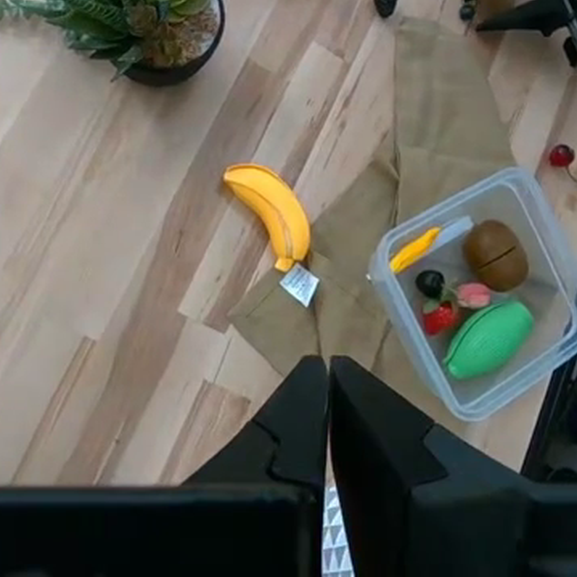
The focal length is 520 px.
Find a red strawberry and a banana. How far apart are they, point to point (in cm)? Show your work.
Red strawberry: at (439, 312), depth ≈ 46.0 cm
Banana: at (261, 190), depth ≈ 42.7 cm
Difference in the image plane ≈ 18.6 cm
Depth difference = 46.0 − 42.7 = 3.3 cm
Distance = √(difference in the image plane² + depth difference²) = √(18.6² + 3.3²) = 18.9 cm
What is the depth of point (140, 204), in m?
0.427
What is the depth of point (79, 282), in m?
0.408
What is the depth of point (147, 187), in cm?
43.0
